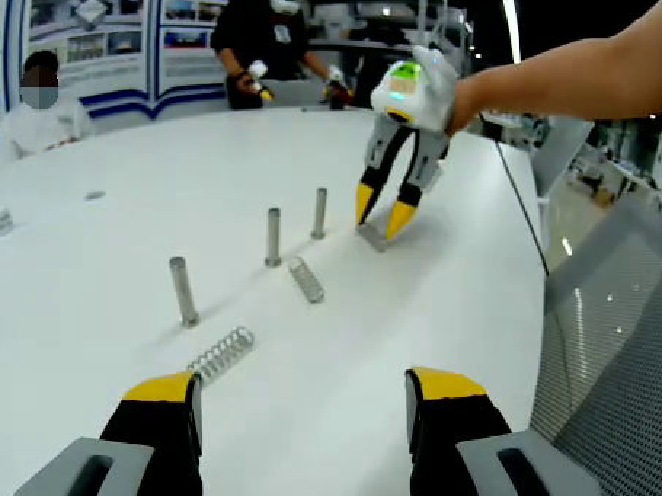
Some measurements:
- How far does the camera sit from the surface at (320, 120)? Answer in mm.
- Approx. 1113 mm.
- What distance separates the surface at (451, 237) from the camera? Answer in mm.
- Approx. 399 mm.
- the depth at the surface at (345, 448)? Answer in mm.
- Approx. 156 mm.
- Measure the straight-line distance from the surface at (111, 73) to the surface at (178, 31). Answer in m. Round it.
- Approx. 0.62 m.
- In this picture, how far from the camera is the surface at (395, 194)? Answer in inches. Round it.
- Approx. 20 in.
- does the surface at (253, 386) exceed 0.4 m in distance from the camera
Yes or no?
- No.
